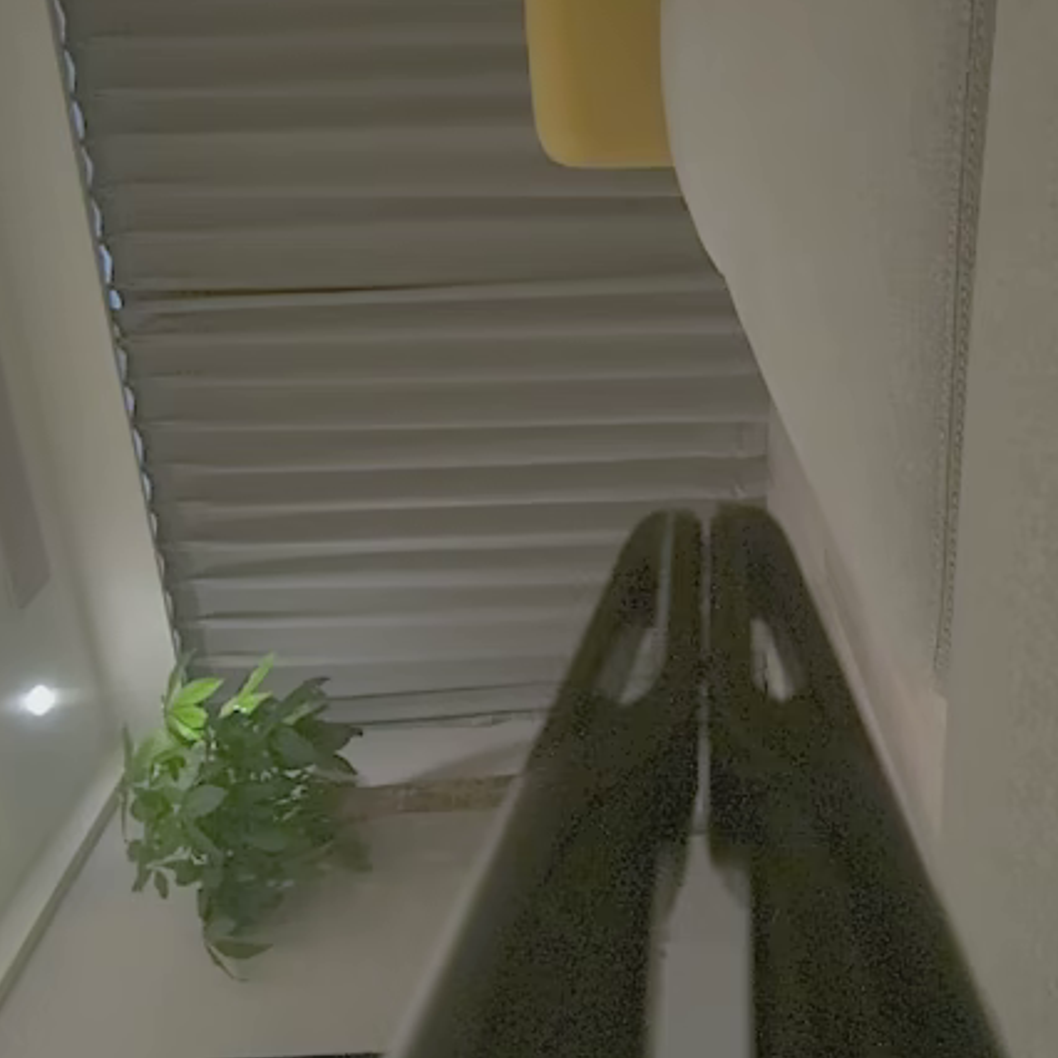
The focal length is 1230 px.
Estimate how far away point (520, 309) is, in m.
3.93
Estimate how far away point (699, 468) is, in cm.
412.3
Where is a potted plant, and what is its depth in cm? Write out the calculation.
Position in the image: (244, 776)
Endpoints: (137, 887), (336, 723)
Size in pixels = sqrt((336 - 137)**2 + (887 - 723)**2) = 258 px
Actual size ~ 71.2 cm
Depth = focal length * actual size / size in pixels = 1230 * 71.2 / 258 = 339.4 cm
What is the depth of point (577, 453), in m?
4.10
